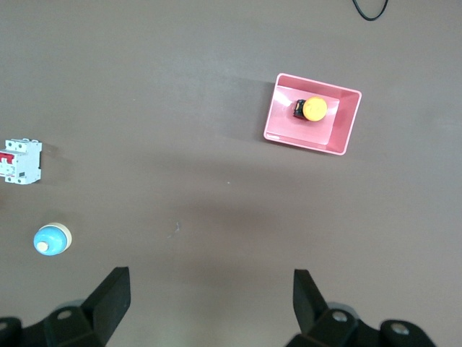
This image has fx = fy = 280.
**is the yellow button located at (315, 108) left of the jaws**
No

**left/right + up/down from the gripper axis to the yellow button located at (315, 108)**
It's 145 mm to the right and 132 mm up in the gripper's frame.

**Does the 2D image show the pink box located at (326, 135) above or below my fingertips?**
The pink box located at (326, 135) appears above the fingertips in the 2D image.

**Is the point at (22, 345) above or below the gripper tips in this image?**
The point at (22, 345) appears below the gripper tips in the image.

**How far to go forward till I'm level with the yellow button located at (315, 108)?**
Roughly 298 mm ahead of the tips.

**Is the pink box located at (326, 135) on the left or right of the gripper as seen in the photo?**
I'd say right.

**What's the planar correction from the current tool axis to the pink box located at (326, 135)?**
To line the gripper up with the pink box located at (326, 135) in its own frame, it should move 195 mm to the right and 91 mm up.

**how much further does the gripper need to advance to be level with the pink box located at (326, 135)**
386 mm or so.

